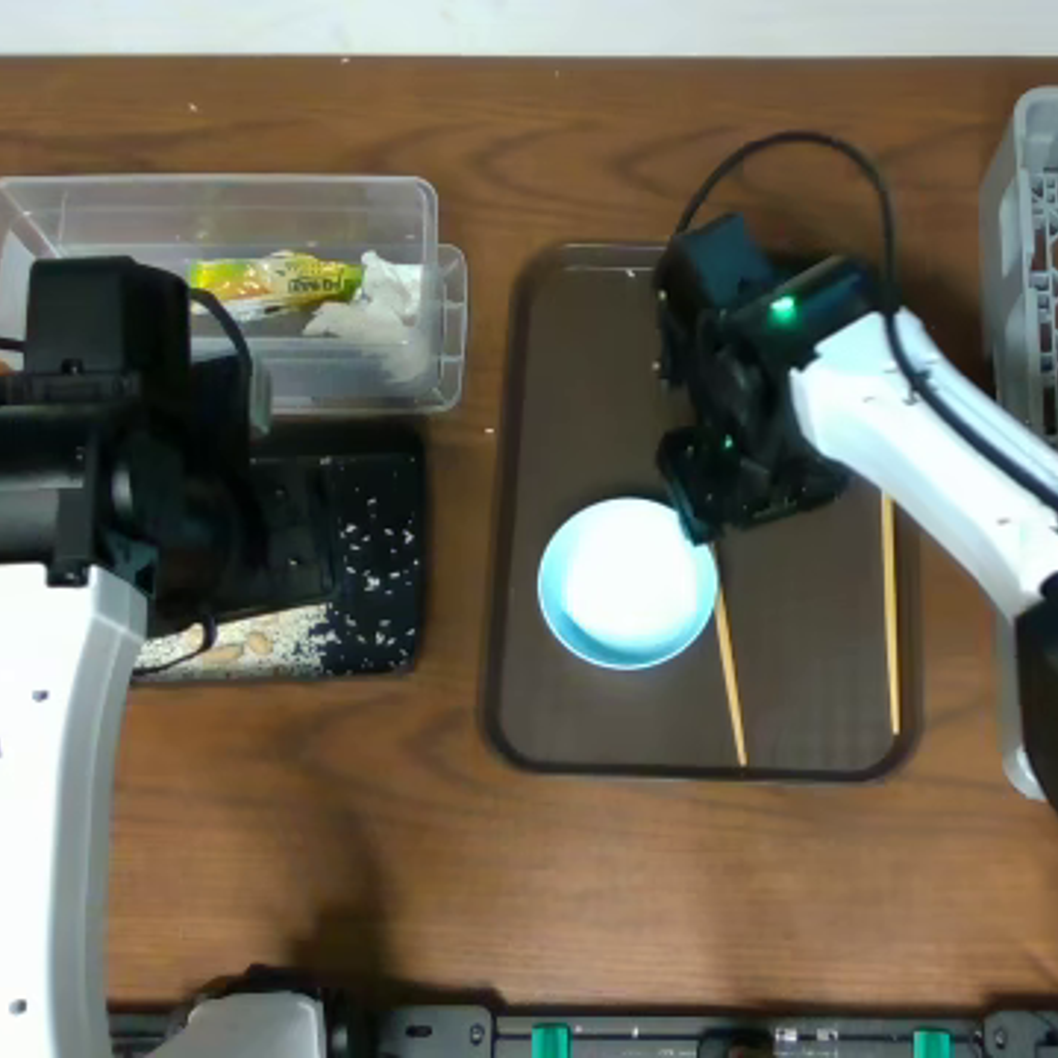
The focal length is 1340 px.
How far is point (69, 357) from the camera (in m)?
0.504
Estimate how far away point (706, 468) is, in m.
0.799
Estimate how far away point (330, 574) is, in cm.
63.1
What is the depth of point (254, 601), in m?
0.612
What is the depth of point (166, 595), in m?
0.570
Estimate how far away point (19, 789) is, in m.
0.409
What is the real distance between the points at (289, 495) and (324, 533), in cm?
2.7
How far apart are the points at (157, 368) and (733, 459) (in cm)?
34.2
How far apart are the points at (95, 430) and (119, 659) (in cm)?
7.7
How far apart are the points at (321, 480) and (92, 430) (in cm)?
20.2
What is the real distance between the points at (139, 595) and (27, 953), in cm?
12.5
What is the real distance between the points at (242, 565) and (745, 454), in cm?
29.0
